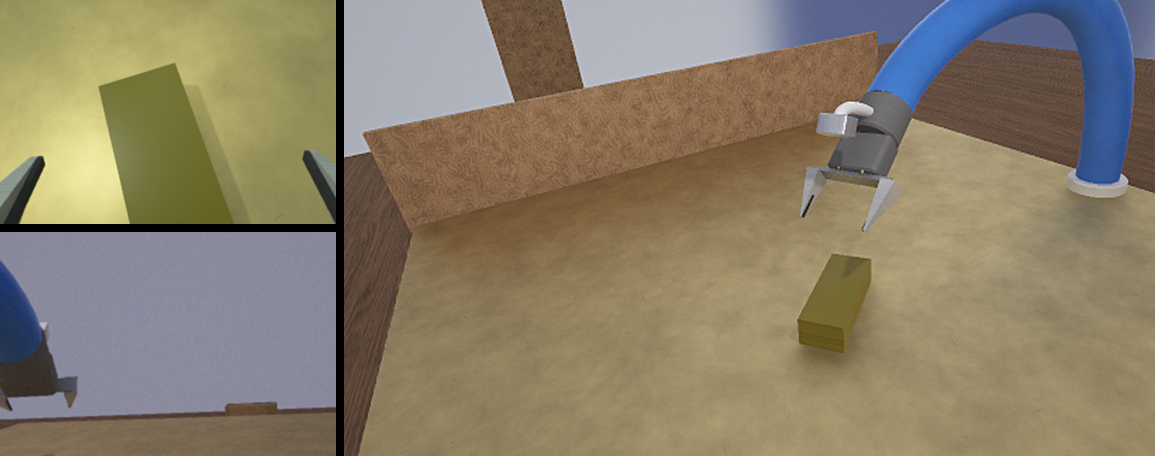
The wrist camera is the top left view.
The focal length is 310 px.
How far the fingers are from the block at (177, 207) in inches? Leave out the unit.

3.6

